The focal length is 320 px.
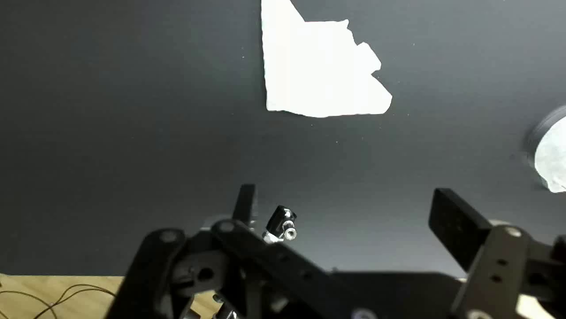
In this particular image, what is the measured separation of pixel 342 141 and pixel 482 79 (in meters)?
0.246

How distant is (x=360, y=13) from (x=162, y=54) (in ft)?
1.006

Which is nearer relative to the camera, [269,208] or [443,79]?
[443,79]

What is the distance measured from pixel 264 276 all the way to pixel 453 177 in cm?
62.3

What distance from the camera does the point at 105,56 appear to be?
1.640 ft

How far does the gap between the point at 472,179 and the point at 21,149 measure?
0.823 metres

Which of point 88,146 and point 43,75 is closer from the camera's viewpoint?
point 43,75

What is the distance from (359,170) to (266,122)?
19.6 centimetres

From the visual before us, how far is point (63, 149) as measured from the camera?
572 mm

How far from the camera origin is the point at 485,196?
643 millimetres

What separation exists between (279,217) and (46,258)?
569 millimetres

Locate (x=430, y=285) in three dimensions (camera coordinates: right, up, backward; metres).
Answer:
(0.041, -0.035, -0.091)

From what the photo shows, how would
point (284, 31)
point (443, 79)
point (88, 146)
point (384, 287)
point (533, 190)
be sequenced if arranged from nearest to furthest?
point (384, 287)
point (284, 31)
point (443, 79)
point (88, 146)
point (533, 190)

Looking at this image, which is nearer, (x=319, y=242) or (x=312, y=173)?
(x=312, y=173)

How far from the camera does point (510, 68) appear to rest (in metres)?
0.523

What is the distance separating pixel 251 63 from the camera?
510 mm

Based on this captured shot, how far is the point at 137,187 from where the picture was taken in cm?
61.3

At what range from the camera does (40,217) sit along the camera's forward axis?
640 millimetres

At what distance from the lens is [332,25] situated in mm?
484

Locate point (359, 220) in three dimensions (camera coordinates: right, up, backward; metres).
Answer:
(0.153, -0.121, -0.663)

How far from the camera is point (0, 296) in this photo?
1.820 m

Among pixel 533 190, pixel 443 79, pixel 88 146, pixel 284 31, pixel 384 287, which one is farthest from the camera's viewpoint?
pixel 533 190

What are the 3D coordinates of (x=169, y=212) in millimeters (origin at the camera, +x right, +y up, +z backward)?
(-228, -100, -641)
